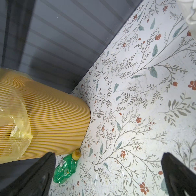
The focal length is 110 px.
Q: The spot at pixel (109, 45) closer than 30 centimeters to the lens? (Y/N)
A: N
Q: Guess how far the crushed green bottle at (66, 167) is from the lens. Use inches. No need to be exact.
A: 17
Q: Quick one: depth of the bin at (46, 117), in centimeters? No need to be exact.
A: 35
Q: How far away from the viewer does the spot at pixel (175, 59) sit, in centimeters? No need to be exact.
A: 21
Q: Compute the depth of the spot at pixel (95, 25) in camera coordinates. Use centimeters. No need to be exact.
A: 43
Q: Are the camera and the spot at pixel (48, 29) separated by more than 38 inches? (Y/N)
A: N
